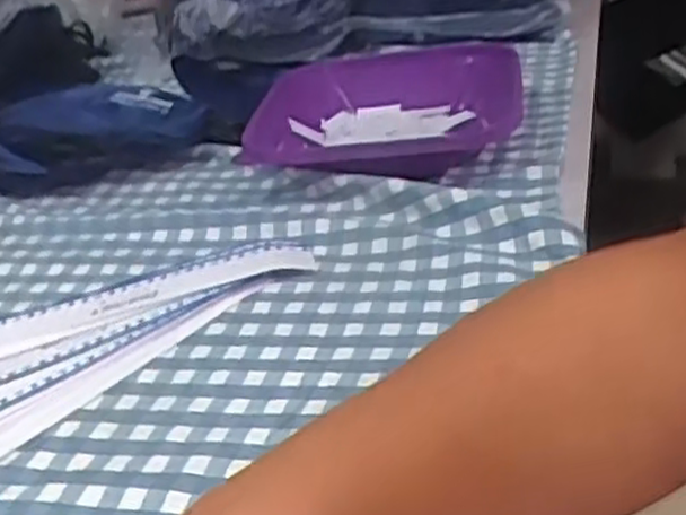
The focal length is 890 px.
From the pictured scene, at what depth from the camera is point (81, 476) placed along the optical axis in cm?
37.4

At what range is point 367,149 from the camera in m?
0.516

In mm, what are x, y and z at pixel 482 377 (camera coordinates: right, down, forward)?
(41, 35, 258)

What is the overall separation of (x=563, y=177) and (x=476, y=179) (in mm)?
52

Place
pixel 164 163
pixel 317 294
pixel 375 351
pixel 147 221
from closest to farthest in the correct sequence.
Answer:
1. pixel 375 351
2. pixel 317 294
3. pixel 147 221
4. pixel 164 163

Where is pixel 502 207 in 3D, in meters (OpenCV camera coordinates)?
(0.086, -0.027, 0.478)

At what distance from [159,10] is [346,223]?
0.364 meters

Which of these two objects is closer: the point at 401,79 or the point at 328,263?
the point at 328,263

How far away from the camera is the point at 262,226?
529 mm

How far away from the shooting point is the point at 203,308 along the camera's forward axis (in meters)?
0.467

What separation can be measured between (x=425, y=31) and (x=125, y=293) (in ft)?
0.986

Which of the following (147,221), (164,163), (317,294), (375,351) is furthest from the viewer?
(164,163)

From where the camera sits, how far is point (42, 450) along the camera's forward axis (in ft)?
1.291

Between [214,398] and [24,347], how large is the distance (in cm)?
12.1

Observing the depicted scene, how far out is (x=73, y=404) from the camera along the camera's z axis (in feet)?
1.373

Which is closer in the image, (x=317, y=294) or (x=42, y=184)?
(x=317, y=294)

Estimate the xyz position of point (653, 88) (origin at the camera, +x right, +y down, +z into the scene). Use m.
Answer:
(0.391, -0.212, 1.107)

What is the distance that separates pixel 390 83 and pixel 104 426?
0.314 m

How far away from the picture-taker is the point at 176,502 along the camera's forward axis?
1.154 ft

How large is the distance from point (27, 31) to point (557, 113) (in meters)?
0.476

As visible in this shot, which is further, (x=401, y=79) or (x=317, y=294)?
(x=401, y=79)

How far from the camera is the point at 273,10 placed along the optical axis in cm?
65.9

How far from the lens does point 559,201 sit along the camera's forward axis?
49.6 centimetres
